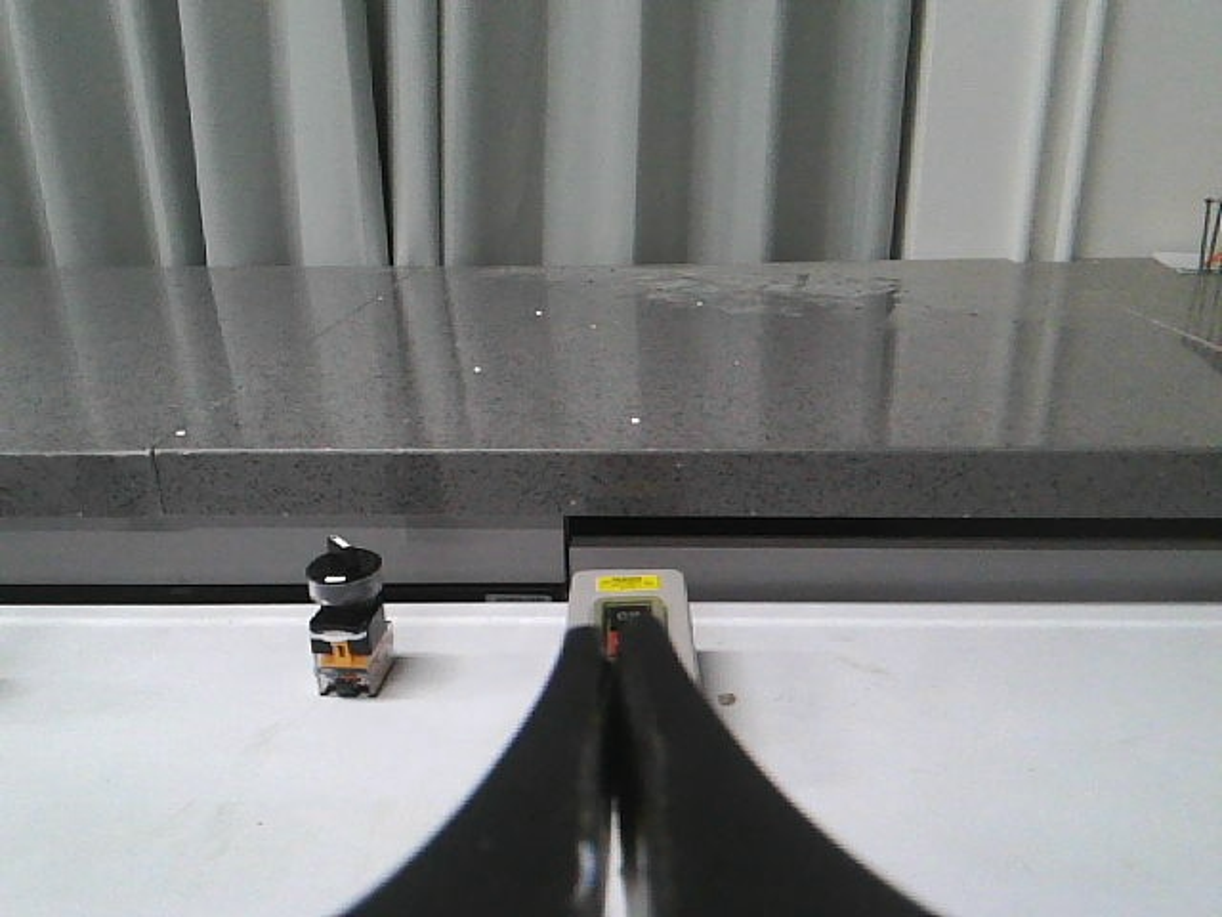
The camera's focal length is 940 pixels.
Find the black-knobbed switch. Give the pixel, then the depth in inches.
348,616, 17.5 in
